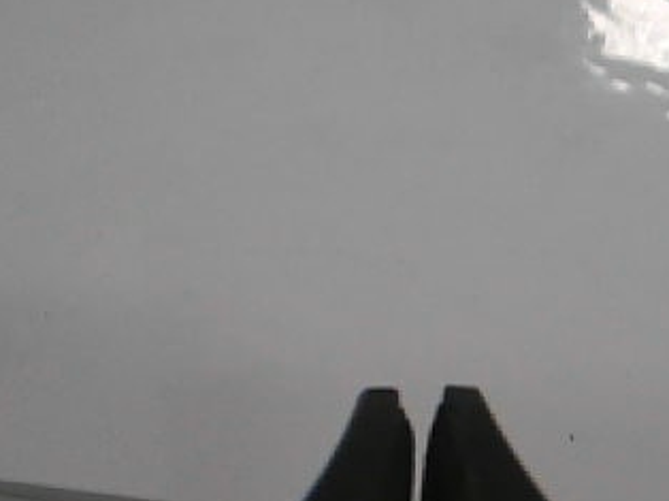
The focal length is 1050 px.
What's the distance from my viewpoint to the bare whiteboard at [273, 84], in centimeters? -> 24.2 centimeters
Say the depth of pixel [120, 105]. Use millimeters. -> 244 millimeters
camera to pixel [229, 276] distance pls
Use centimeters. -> 23.5 centimeters
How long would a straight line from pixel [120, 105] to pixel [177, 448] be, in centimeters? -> 7.8 centimeters
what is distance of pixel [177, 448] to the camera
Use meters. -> 0.230 meters
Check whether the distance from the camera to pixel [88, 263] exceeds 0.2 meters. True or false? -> true
